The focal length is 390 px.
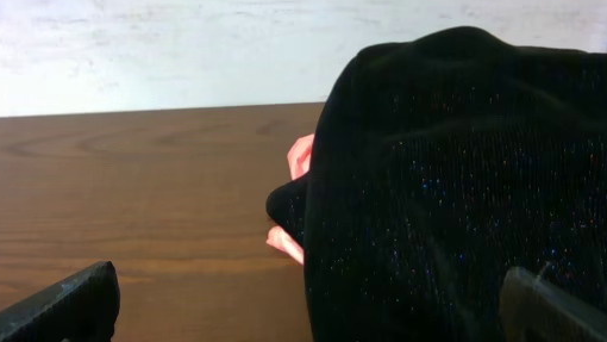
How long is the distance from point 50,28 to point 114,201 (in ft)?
1.001

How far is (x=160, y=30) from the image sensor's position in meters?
0.546

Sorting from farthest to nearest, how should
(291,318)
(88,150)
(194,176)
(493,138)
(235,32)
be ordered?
(235,32), (88,150), (194,176), (291,318), (493,138)

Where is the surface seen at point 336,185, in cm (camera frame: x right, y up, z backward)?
(2.4, -1.0, -28.1)

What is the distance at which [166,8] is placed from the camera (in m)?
0.531

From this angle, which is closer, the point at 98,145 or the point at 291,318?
the point at 291,318

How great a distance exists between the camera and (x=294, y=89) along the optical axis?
2.004ft

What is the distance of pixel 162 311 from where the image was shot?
295 millimetres

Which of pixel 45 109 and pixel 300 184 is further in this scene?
pixel 45 109

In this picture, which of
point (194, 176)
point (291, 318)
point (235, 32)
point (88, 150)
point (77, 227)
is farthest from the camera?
point (235, 32)

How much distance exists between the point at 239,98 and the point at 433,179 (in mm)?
425

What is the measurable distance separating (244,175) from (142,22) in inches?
11.16

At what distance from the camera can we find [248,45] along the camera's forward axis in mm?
567

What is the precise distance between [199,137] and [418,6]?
0.369m

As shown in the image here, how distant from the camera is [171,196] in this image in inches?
16.40

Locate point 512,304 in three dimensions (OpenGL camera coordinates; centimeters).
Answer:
(4.7, -3.0, -8.7)

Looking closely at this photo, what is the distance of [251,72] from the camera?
59.0cm

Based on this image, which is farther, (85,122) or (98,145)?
(85,122)

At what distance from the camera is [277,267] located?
13.04 inches

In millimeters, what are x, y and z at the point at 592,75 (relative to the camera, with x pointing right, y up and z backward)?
(209, 69, -271)

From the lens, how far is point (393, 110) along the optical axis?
0.981ft

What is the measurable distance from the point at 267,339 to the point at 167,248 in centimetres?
13.2

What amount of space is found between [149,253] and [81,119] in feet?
1.106
